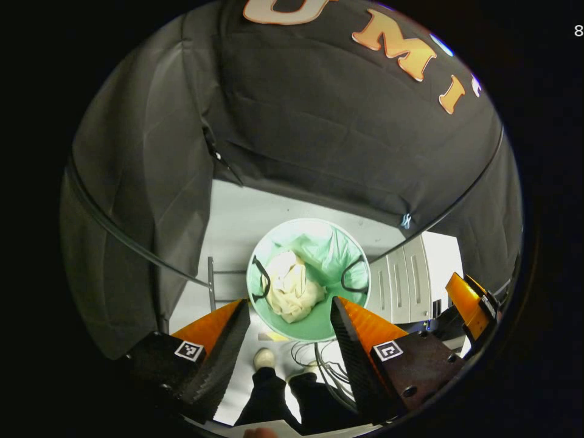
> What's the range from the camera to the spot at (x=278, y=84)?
59.2 cm
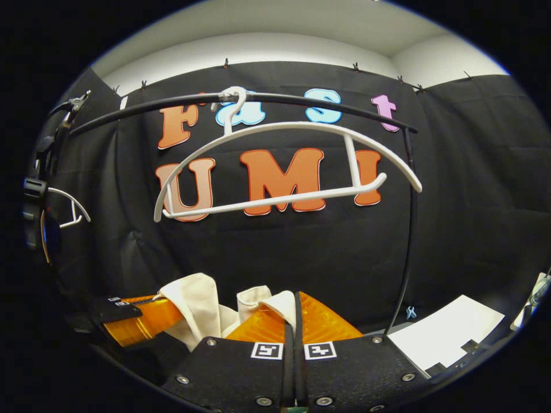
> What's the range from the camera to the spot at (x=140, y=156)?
73.5 cm
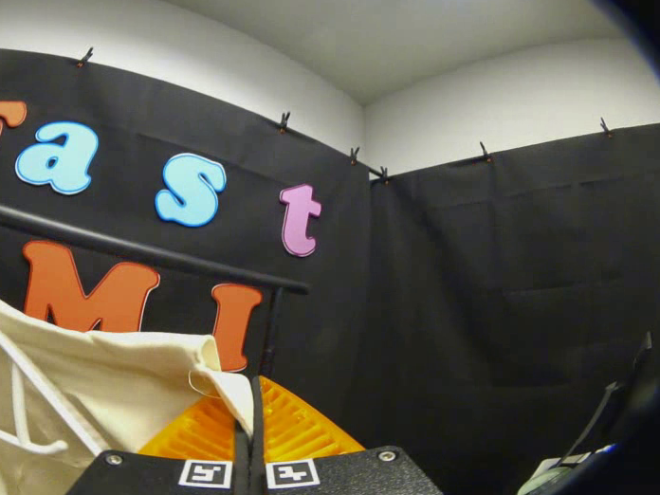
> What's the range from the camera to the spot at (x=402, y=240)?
125.6 cm
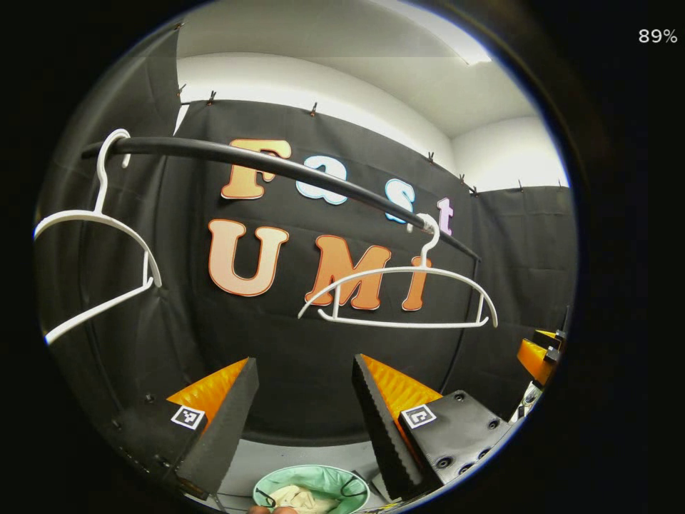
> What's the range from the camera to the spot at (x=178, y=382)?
76.7 cm
